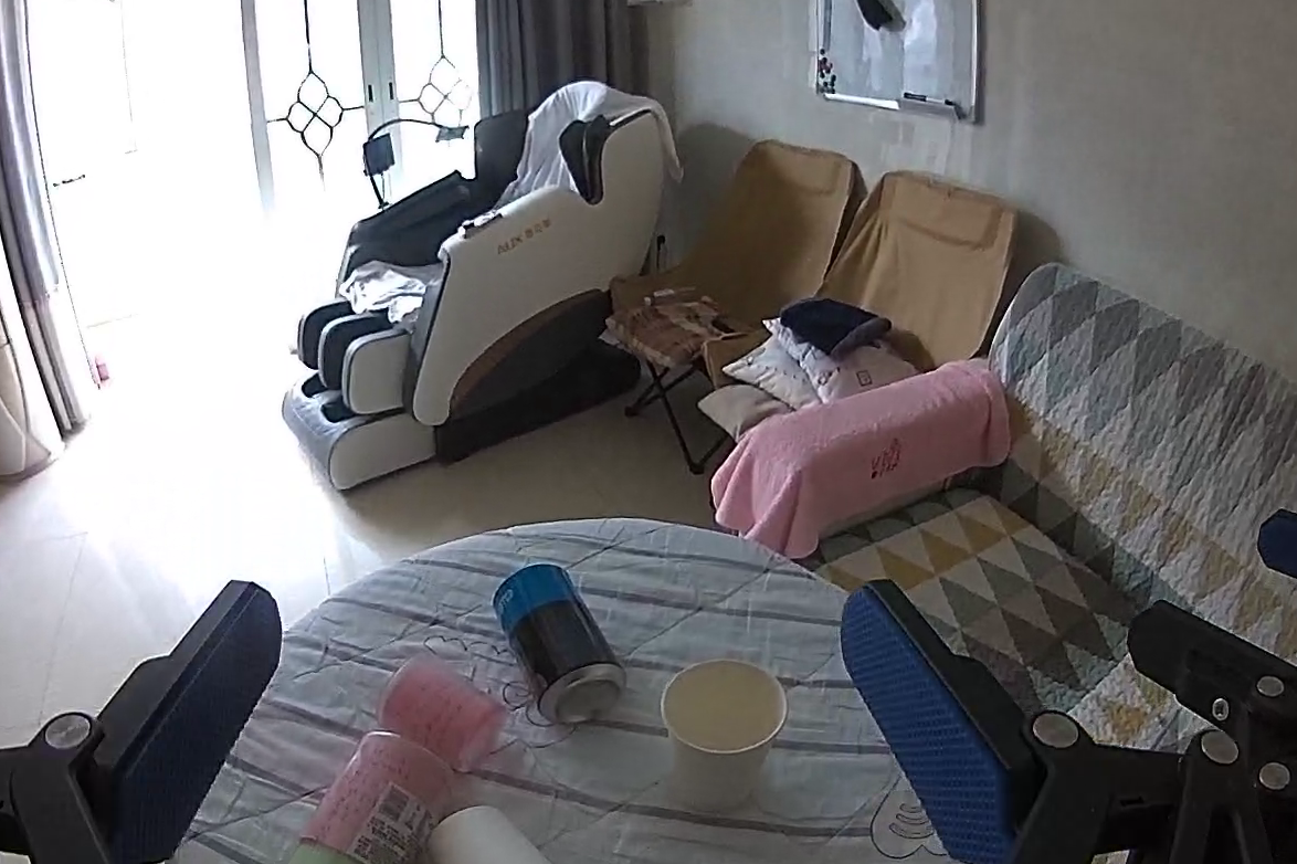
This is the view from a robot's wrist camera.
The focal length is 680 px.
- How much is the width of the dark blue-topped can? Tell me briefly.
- That'd be about 6.1 cm.
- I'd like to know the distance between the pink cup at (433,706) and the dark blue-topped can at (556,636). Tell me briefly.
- Close to 10.0 cm.
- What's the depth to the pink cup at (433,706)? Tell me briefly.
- It's about 40.3 cm away.
